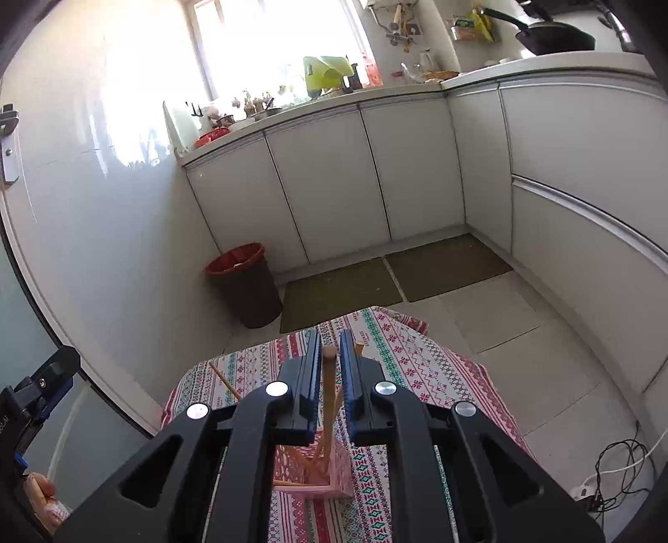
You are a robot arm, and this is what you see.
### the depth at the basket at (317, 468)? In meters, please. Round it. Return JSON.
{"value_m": 0.24}

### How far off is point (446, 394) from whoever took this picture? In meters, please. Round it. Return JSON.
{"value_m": 0.33}

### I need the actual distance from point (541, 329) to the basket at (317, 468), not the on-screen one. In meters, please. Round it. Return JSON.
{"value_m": 0.77}

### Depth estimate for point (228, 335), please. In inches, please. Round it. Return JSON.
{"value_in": 41}

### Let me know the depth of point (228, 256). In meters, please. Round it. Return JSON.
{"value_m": 1.08}

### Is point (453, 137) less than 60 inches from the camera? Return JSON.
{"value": true}

